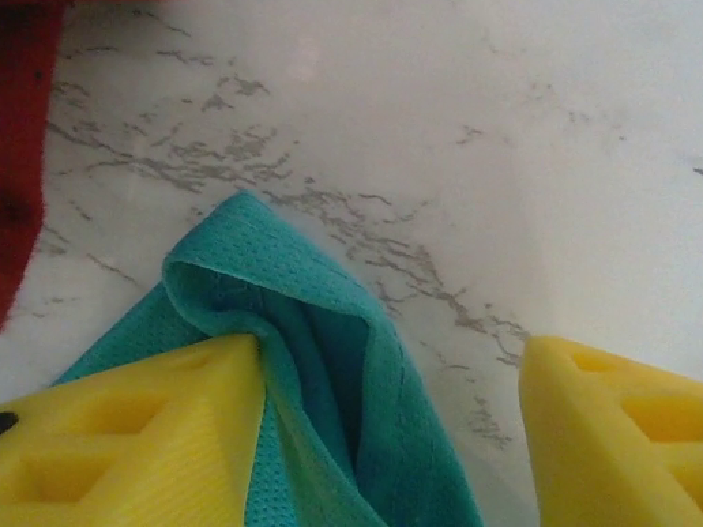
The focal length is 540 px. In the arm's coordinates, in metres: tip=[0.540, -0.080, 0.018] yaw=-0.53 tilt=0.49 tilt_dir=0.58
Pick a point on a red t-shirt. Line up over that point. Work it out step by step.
Red t-shirt: pixel (34, 37)
Going straight down, the gripper lands at: (391, 363)
Offset right in the picture ≈ -0.052 m
Offset up in the picture ≈ 0.054 m
Picture right, in the arm's axes = (cos(yaw), sin(yaw)) = (cos(-0.53), sin(-0.53)) = (0.863, -0.506)
Picture up, in the arm's axes = (-sin(yaw), cos(yaw)) = (0.506, 0.863)
Move = offset right × picture right + offset up × picture up = -0.052 × (0.863, -0.506) + 0.054 × (0.506, 0.863) = (-0.018, 0.073) m
New position = tip + move = (0.540, -0.080) + (-0.018, 0.073) = (0.522, -0.007) m
Length of the move = √((-0.018)² + 0.073²) = 0.075 m
Lined up before moving (within 0.02 m)? 0.075 ≥ 0.02, so no
